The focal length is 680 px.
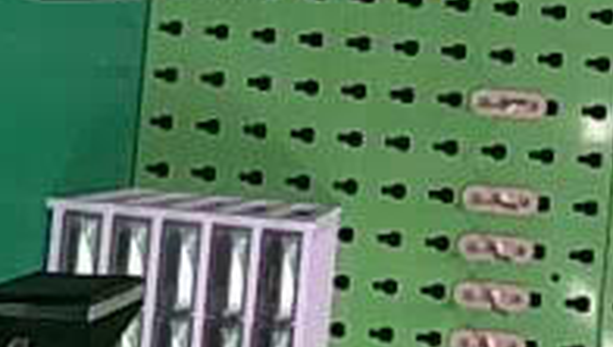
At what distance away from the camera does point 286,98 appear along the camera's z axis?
0.715 m

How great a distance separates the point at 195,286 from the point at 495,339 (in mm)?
311

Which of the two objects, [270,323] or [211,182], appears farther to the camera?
[211,182]

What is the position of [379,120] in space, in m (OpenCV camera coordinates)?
(0.077, -0.055, 0.696)

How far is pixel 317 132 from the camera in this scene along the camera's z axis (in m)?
0.710

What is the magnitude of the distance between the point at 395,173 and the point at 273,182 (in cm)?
12.7

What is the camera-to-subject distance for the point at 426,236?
27.25 inches

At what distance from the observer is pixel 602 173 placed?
65.4 cm

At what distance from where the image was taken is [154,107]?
0.742 m

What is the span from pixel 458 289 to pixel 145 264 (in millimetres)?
306

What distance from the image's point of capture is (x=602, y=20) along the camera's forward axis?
0.667 meters

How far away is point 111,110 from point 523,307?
0.453 meters

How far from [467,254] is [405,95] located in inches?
7.16

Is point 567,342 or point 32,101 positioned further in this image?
point 567,342

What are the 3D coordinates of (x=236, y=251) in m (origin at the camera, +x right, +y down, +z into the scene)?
(-0.054, 0.063, 0.572)

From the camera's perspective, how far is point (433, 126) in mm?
686

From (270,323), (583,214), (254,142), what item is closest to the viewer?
(270,323)

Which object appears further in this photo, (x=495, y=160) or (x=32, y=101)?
(x=495, y=160)

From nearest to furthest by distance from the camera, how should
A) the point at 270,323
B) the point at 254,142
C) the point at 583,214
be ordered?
1. the point at 270,323
2. the point at 583,214
3. the point at 254,142

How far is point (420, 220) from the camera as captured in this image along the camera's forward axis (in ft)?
2.276

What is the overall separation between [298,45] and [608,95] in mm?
325

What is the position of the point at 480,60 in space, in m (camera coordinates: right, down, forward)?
(0.179, -0.116, 0.673)

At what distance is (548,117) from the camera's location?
26.05 inches
